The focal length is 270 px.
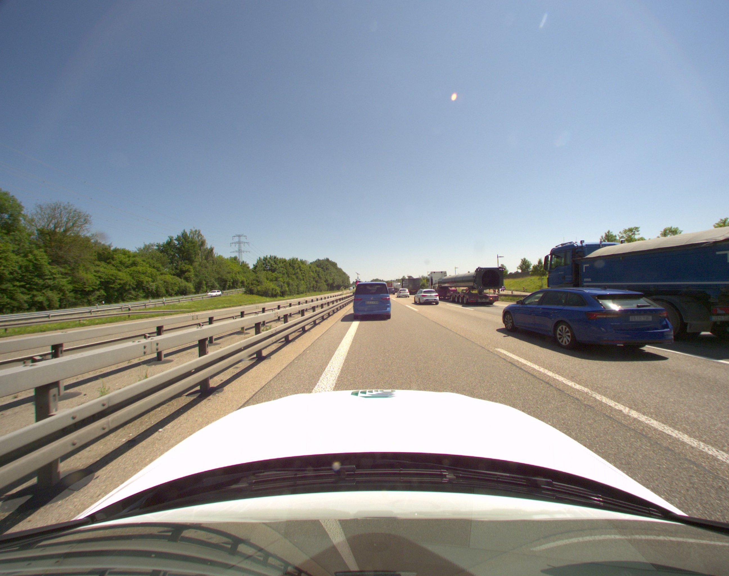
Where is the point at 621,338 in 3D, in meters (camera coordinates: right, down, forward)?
(4.97, 1.02, 5.37)

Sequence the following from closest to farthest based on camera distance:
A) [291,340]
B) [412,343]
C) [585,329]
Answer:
[585,329]
[412,343]
[291,340]

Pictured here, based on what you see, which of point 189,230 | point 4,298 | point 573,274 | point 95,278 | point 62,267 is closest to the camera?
point 573,274

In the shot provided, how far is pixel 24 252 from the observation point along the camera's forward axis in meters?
32.2

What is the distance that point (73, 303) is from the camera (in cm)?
3706

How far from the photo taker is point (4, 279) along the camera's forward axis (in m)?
28.7

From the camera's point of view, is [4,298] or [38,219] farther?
[38,219]

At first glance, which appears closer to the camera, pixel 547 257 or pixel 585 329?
pixel 585 329

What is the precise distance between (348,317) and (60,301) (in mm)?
43123

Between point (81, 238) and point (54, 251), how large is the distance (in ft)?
10.4

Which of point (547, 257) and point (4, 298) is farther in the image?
point (4, 298)

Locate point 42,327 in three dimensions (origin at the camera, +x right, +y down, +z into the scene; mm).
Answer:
(-24447, 3057, 20412)

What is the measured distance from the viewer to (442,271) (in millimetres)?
40291

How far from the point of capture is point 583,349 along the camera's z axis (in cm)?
616

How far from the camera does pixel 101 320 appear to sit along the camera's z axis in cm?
2466

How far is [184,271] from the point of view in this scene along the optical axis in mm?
66388

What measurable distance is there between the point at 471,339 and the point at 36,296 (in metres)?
48.9

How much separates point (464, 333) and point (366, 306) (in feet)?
17.1

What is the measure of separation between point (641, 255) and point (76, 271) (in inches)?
2219

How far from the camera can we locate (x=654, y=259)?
25.3 ft

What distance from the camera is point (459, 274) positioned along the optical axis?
2901 cm

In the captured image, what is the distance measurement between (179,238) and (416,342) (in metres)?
78.3

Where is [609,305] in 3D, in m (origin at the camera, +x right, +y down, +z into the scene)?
(4.95, 0.38, 5.62)
